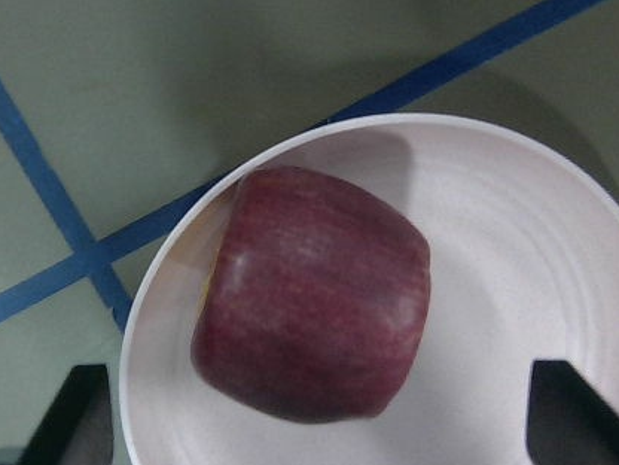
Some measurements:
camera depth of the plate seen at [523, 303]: 27.1cm
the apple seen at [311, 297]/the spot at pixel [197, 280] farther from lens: The spot at pixel [197, 280]
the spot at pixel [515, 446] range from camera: 28.6cm
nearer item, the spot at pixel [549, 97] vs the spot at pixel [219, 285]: The spot at pixel [219, 285]
